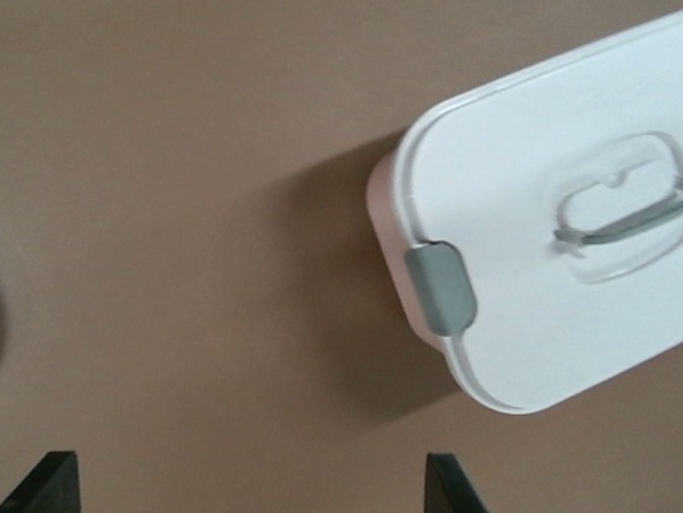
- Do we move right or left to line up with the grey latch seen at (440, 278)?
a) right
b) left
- a) right
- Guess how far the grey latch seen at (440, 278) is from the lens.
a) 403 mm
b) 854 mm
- a) 403 mm
